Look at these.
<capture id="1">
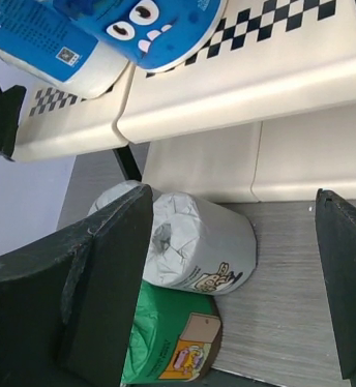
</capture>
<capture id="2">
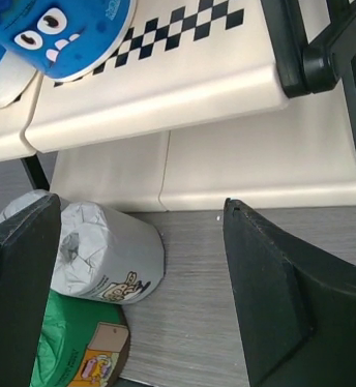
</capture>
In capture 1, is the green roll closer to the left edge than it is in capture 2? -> no
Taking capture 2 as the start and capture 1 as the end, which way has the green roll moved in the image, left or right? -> right
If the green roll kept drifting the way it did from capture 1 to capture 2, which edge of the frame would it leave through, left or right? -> left
